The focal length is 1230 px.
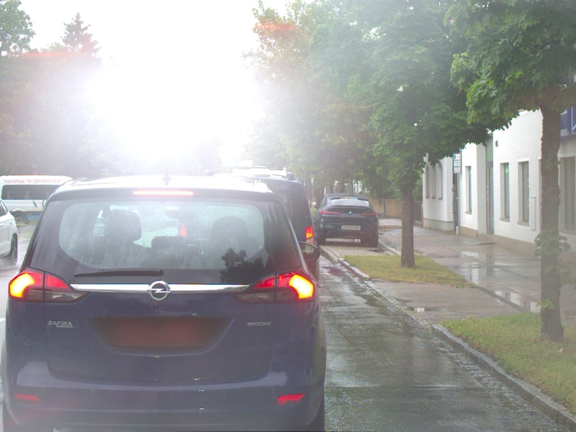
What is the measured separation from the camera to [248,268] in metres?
6.33

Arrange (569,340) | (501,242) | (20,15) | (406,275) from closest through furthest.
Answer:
(569,340) < (406,275) < (501,242) < (20,15)

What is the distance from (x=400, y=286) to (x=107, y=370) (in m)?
15.1

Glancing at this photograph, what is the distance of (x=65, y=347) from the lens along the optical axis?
620 cm

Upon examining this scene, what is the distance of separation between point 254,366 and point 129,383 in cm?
64

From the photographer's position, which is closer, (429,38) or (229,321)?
(229,321)

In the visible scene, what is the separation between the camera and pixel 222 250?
6.35 meters

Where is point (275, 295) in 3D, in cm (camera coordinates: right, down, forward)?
(-7, 41, 639)

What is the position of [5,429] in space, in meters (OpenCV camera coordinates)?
(-1.43, 1.07, 6.21)

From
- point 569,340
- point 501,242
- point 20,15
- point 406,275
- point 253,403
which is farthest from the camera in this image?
point 20,15

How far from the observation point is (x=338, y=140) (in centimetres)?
4861

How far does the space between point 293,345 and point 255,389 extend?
0.29 metres

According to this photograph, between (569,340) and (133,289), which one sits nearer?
(133,289)

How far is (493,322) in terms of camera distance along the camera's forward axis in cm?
1422

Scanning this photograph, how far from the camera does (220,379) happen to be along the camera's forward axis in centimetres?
626

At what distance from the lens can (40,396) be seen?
6248 mm

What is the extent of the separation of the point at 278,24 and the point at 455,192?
33.0 feet

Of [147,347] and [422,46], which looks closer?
[147,347]

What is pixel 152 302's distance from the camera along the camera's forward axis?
6.25 m

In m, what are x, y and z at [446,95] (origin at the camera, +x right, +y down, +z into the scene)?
(3.00, -2.27, 23.42)

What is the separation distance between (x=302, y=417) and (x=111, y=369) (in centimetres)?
101

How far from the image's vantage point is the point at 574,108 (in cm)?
1136

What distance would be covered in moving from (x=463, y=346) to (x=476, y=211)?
31467 millimetres
